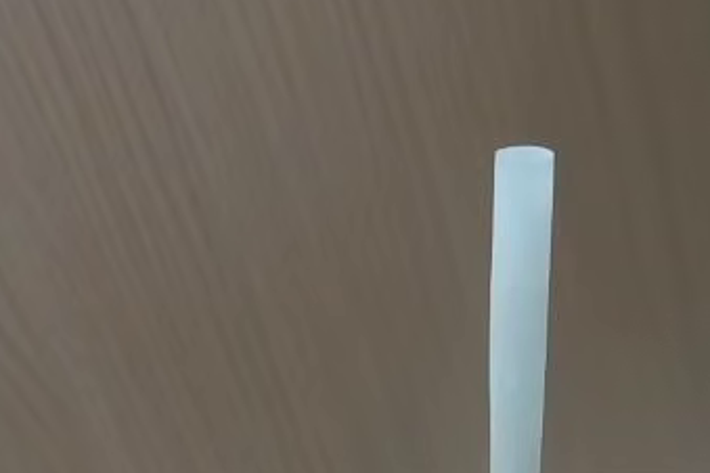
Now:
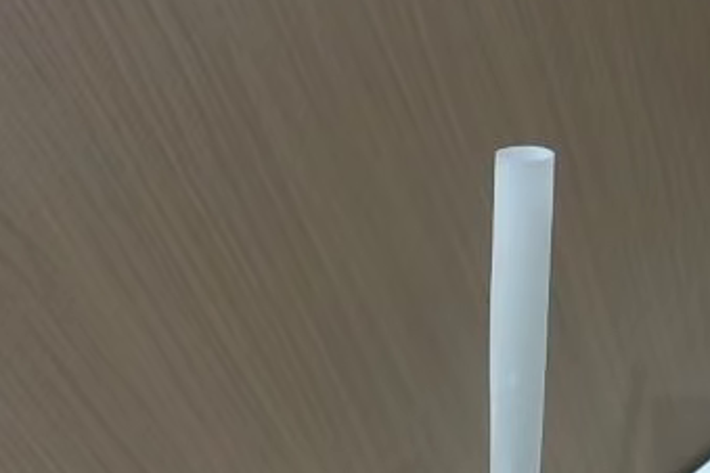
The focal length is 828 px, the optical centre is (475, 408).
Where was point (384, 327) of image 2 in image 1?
out of view
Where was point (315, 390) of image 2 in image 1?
out of view
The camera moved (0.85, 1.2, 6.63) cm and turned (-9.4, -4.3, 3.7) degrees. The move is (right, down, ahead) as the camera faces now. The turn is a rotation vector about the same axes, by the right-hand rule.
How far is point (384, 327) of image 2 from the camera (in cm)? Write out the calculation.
Same point in image 1: out of view, so can't triangulate
Depth ≈ 39.0 cm
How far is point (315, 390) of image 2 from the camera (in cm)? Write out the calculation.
Same point in image 1: out of view, so can't triangulate
Depth ≈ 38.1 cm
